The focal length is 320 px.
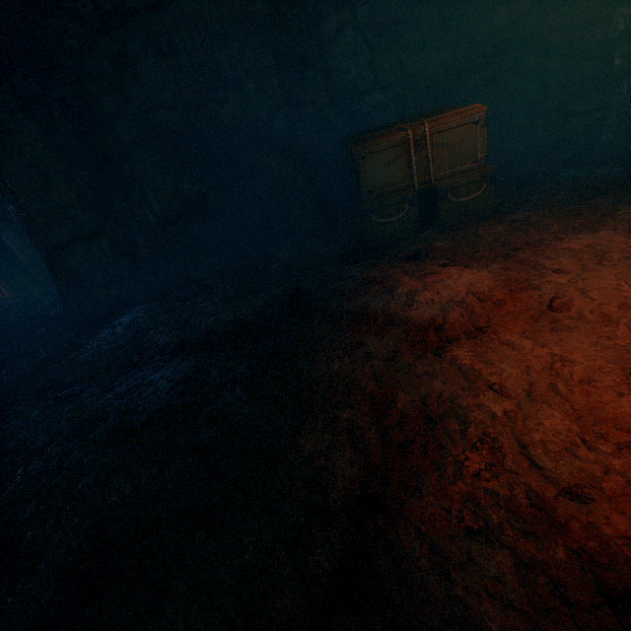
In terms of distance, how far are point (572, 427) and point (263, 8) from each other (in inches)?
331

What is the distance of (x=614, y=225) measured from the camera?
4.27 metres

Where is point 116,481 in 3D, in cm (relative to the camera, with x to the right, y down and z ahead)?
(-184, 154, 293)

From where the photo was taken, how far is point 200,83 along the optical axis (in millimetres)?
6891

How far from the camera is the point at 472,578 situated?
170 centimetres

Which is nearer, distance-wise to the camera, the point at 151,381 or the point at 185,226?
the point at 151,381

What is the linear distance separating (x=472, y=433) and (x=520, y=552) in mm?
751

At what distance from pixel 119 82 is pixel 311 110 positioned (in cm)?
438

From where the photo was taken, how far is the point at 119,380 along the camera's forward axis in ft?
15.2

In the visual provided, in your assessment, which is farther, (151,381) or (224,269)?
(224,269)

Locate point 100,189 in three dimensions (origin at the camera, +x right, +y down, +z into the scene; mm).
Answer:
(-4348, -2537, 6367)

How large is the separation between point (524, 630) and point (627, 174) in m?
6.87

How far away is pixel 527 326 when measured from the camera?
3.22m

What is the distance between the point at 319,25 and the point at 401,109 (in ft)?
8.66

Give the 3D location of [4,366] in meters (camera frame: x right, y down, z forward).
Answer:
(-6.25, 1.02, 6.34)

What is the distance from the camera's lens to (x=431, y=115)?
5.67 meters

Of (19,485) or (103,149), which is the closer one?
(19,485)

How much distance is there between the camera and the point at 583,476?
193 cm

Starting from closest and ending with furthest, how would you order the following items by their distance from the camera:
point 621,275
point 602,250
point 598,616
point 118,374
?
point 598,616, point 621,275, point 602,250, point 118,374

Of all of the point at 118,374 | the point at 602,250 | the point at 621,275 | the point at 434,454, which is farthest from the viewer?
the point at 118,374

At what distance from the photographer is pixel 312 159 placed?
856 centimetres

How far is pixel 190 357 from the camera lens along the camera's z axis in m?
4.57

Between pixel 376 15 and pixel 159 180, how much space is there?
6.13 m
